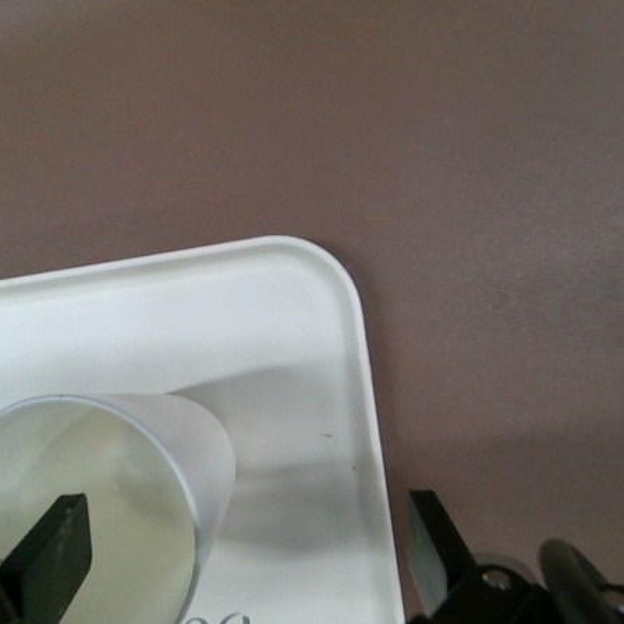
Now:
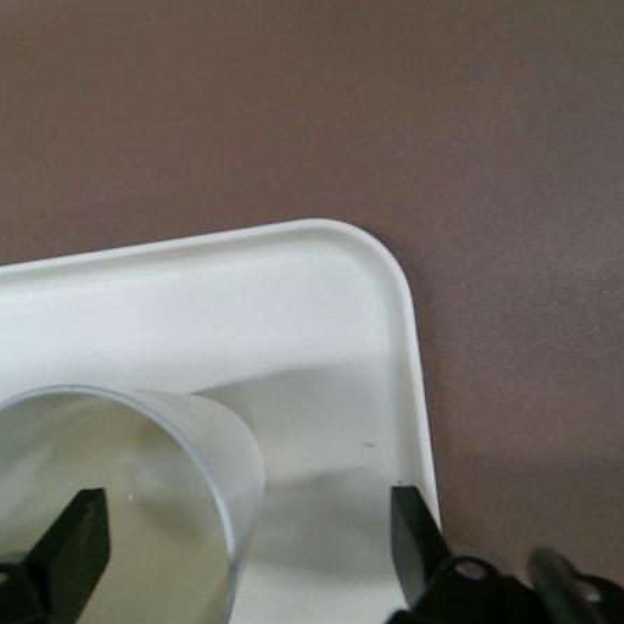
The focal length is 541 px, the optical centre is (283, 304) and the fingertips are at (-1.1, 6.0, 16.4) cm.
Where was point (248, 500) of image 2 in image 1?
[217, 492]
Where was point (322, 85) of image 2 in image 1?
[282, 111]
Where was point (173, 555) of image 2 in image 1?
[153, 537]
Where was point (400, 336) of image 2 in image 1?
[352, 341]
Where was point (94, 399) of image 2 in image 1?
[79, 405]
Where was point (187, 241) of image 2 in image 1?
[161, 257]
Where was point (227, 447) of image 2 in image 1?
[198, 446]
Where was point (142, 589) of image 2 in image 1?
[127, 568]
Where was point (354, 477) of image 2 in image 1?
[315, 463]
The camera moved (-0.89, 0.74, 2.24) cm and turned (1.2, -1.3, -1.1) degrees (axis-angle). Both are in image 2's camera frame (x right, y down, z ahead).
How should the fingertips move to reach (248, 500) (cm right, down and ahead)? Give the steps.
Match in image 1: (217, 492)
Lens distortion: small
With the camera's turn undone = (217, 492) rotated by (-1.2, 1.3, 1.1) degrees = (225, 503)
Parallax in x = 225 − 248 = -23 px
Pixels from centre = 225 − 283 = -58 px
Depth = (focal length × move right − pixels from centre × move ahead) / parallax = (541 × (-0.89) − (-58) × 2.24) / (-23) = (-481.49 − (-129.92)) / (-23) = -351.57 / (-23) = 15.3 cm
Right of the camera = (x − centre x) × depth / focal length = (248 − 283) × 15.3 / 541 = -1.0 cm
Down from the camera = (y − centre y) × depth / focal length = (500 − 304) × 15.3 / 541 = 5.5 cm
Offset = (right, down, depth) − fingertips = (-1.0, 5.5, 15.3) − (-1.1, 6.0, 16.4) = (0.1, -0.5, -1.1) cm
Between the fingers? yes
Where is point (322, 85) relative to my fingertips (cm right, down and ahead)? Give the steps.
Match in image 1: (282, 111)
Lens distortion: small
With the camera's turn undone = (282, 111) rotated by (-1.2, 1.3, 1.1) degrees = (298, 124)
Parallax in y = 124 − 85 = 39 px
Pixels from centre = 124 − 304 = -180 px
Depth = (focal length × move down − pixels from centre × move ahead) / parallax = (541 × 0.74 − (-180) × 2.24) / 39 = (400.34 − (-403.2)) / 39 = 803.54 / 39 = 20.6 cm
Right of the camera = (x − centre x) × depth / focal length = (322 − 283) × 20.6 / 541 = 1.5 cm
Down from the camera = (y − centre y) × depth / focal length = (85 − 304) × 20.6 / 541 = -8.3 cm
Offset = (right, down, depth) − fingertips = (1.5, -8.3, 20.6) − (-1.1, 6.0, 16.4) = (2.6, -14.3, 4.2) cm
Between the fingers? no
